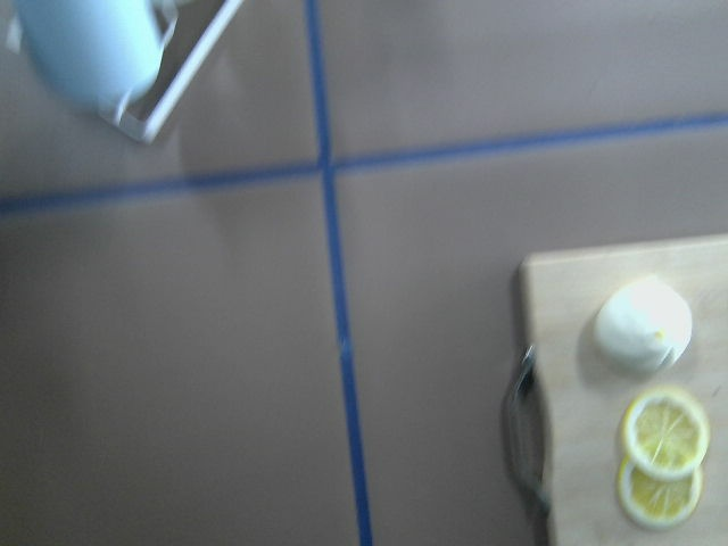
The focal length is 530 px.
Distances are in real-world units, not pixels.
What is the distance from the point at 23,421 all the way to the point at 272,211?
0.835 ft

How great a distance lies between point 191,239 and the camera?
412mm

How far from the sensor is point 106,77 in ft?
1.015

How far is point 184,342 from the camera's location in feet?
1.341

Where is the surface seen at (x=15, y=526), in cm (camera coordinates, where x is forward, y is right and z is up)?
(40.7, -27.1, -19.5)

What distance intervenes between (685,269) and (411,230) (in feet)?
0.660

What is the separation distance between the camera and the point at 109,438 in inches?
16.04

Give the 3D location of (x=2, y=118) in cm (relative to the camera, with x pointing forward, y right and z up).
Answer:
(42.0, -28.9, 12.5)

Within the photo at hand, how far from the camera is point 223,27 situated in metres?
0.417

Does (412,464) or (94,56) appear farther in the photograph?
(412,464)

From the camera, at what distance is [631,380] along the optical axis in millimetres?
381

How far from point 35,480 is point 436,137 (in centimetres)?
41.0

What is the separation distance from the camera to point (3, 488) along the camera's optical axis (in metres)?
0.409

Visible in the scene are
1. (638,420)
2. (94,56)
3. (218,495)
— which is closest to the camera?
(94,56)

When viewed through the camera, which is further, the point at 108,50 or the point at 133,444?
the point at 133,444

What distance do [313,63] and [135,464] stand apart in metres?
0.341

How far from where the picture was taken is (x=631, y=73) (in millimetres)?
406

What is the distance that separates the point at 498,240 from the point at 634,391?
146 mm

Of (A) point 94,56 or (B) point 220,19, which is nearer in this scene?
(A) point 94,56

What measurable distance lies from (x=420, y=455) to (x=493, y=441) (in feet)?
0.183

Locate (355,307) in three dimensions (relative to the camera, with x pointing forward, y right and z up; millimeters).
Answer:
(406, -7, -25)

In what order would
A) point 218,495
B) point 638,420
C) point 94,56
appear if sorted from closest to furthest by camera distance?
point 94,56 → point 638,420 → point 218,495

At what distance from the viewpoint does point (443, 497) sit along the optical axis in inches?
15.66
